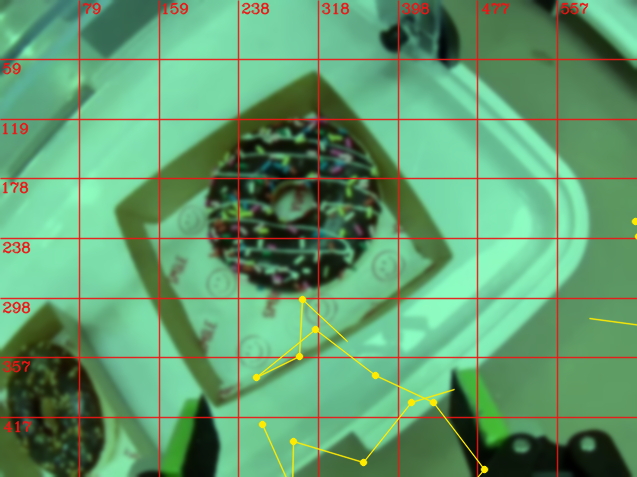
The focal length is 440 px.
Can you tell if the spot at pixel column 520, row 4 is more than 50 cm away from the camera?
no
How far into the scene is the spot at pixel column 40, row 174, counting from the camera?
The spot at pixel column 40, row 174 lies at roughly 28.7 cm from the camera.
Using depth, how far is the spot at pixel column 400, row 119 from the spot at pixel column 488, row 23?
From the spot at pixel column 400, row 119 to the spot at pixel column 488, row 23 it is 10.5 cm.
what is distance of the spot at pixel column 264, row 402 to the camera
In camera coordinates, the spot at pixel column 264, row 402 has a depth of 23.7 cm.
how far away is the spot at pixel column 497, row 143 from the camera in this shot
From where the picture was taken, the spot at pixel column 497, row 143 is about 22.8 cm away.
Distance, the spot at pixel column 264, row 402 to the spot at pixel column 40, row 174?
Straight-line distance, the spot at pixel column 264, row 402 to the spot at pixel column 40, row 174: 23.8 cm.
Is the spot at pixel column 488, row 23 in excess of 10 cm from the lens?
yes
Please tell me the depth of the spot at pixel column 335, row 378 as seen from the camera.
The estimated depth of the spot at pixel column 335, row 378 from the camera is 23.3 cm.
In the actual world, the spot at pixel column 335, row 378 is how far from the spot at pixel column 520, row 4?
Going straight from the spot at pixel column 335, row 378 to the spot at pixel column 520, row 4 covers 28.5 cm.
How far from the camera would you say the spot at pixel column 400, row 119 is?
The spot at pixel column 400, row 119 sits 25.4 cm from the camera.
